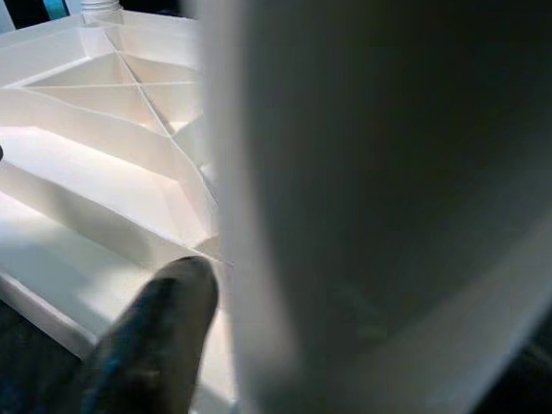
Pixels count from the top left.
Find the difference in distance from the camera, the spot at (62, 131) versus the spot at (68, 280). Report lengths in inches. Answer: About 3.6 inches.
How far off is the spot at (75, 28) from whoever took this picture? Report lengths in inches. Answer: About 16.0 inches.
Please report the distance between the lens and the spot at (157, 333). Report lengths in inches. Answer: About 2.5 inches.
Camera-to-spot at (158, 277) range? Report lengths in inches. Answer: About 3.1 inches.
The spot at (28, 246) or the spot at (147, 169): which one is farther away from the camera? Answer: The spot at (147, 169).
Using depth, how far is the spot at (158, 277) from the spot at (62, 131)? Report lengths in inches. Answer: About 9.0 inches.
